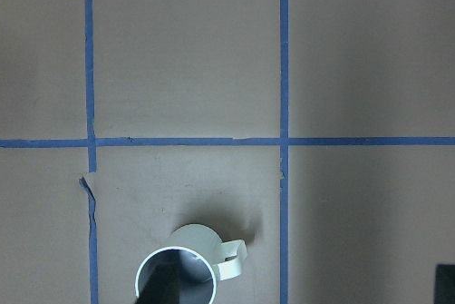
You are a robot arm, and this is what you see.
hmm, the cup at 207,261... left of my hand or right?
The cup at 207,261? left.

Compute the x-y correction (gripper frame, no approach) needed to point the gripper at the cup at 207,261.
Shift 7.9cm to the left and 11.4cm down.

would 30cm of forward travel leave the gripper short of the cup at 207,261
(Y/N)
N.

